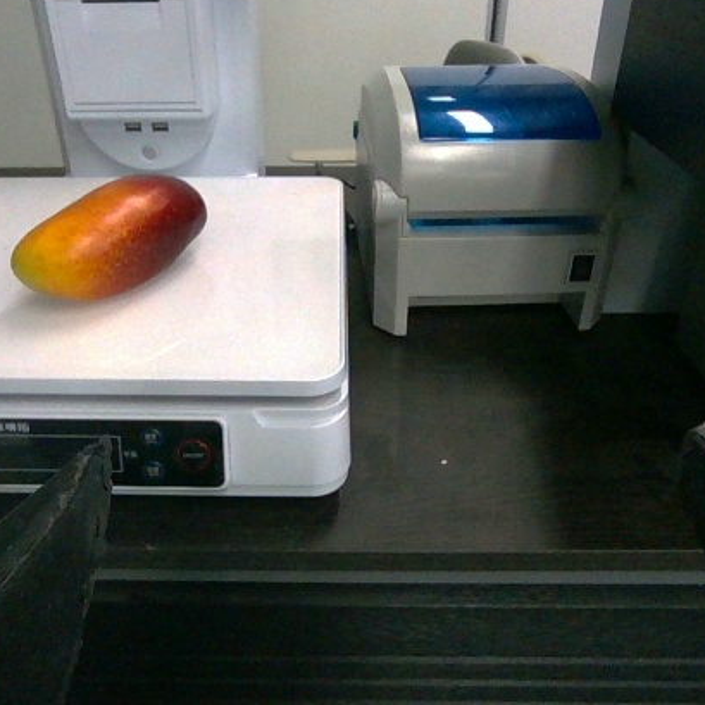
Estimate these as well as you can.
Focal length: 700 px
Query: Planning a pinch grasp on the dark red mango at <112, 235>: how wide is it?
1: 2.3 inches
2: 1.3 inches
Result: 1
Query: Tell me the actual length of the dark red mango at <112, 235>.
1: 17.0 inches
2: 8.6 inches
3: 4.4 inches
4: 33.7 inches
Result: 3
Query: What's the z-distance of the dark red mango at <112, 235> from the camera?
1: 26.4 inches
2: 14.9 inches
Result: 2
